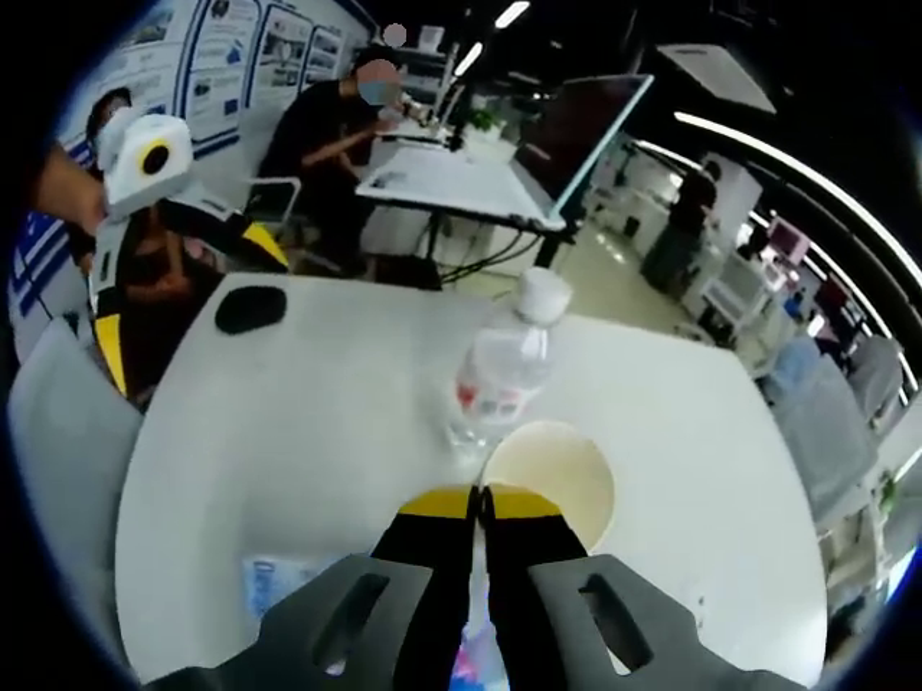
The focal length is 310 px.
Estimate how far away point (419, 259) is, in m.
1.728
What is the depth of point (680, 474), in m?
0.315
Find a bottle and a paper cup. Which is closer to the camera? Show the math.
Bottle: pixel (507, 363), depth ≈ 19.0 cm
Paper cup: pixel (545, 457), depth ≈ 13.7 cm
Compare the depths: 13.7 < 19.0
Closer to the camera: paper cup
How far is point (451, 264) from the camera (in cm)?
173.7
